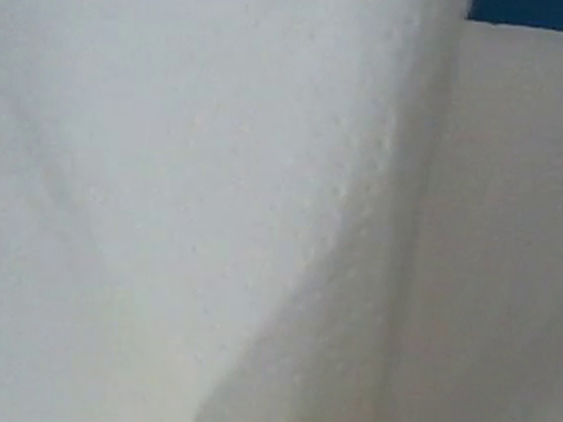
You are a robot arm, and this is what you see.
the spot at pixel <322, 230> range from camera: 69 mm
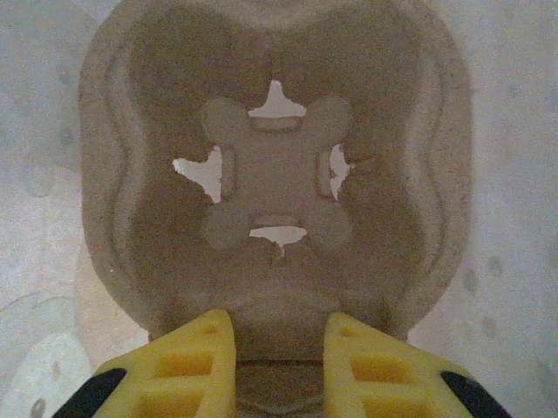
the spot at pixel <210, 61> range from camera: 110 mm
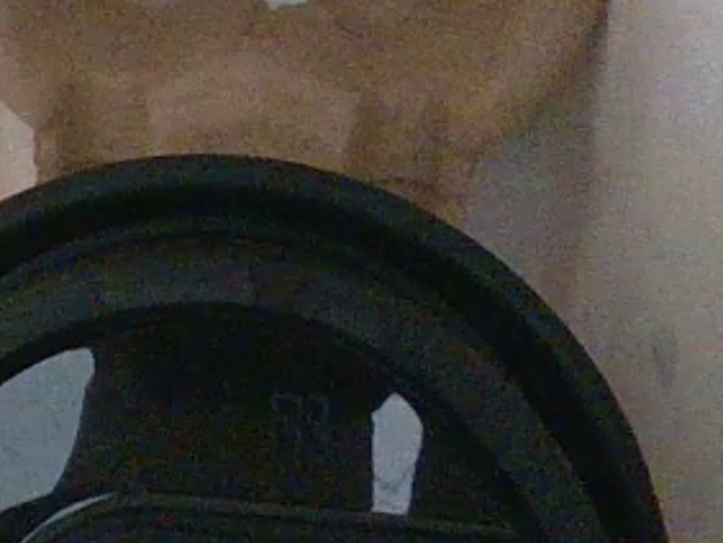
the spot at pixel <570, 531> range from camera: 79 mm
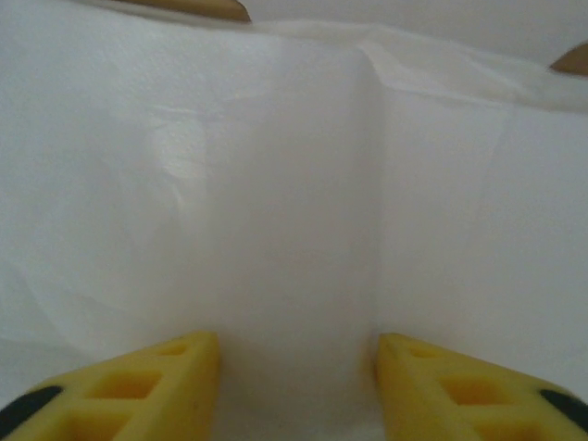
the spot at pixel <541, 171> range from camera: 91 mm
